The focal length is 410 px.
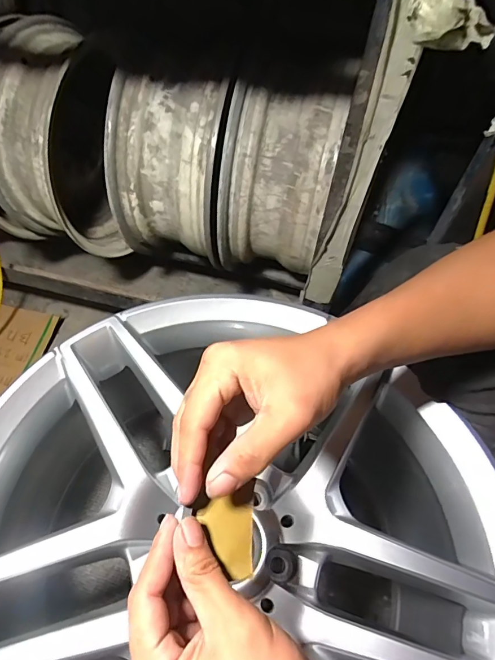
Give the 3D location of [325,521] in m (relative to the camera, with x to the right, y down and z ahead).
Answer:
(0.067, 0.177, 0.366)

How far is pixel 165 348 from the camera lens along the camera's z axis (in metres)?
0.474

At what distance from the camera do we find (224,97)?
60.9cm

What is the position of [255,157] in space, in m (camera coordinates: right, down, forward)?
(0.003, -0.248, 0.645)

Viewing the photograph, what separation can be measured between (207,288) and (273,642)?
94.8cm

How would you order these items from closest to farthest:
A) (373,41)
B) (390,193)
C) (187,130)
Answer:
(373,41) → (187,130) → (390,193)

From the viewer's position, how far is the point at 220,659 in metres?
0.181

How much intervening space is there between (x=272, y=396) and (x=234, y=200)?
491 mm

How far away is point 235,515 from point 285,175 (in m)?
0.530

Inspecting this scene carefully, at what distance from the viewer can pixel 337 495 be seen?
0.385 m

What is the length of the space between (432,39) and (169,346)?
35.7 cm

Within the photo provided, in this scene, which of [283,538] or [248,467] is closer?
[248,467]

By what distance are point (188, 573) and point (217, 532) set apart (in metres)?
0.035

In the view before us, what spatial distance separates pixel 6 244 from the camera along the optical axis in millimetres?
1110

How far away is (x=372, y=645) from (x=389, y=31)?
50.7 cm

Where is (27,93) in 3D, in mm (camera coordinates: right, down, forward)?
(-370, -381, 679)

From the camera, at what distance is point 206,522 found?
0.241 metres

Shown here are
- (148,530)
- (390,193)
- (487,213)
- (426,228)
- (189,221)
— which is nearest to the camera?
(148,530)

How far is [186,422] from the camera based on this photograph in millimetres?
237

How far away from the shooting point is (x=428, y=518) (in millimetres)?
560

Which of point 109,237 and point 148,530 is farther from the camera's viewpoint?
point 109,237

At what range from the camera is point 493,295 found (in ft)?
0.977

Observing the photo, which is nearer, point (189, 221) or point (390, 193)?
point (189, 221)
